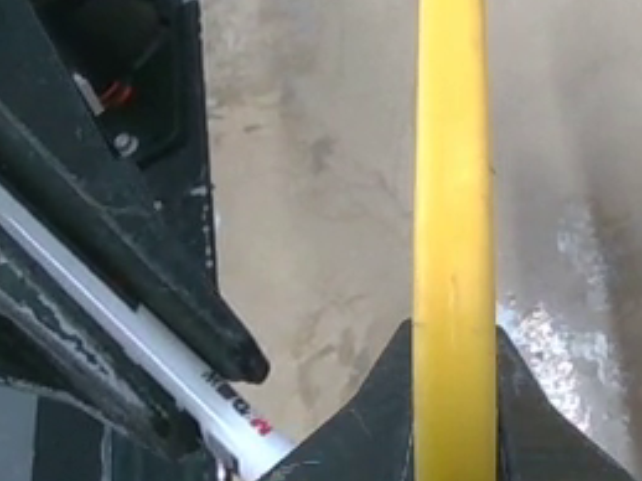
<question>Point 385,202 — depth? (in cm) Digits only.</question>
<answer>47.1</answer>
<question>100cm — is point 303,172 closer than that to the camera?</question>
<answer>yes</answer>
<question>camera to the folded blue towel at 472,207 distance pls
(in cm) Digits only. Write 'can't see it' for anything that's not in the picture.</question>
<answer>can't see it</answer>
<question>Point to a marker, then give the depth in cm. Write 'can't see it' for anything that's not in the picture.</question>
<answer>164,355, 15.9cm</answer>
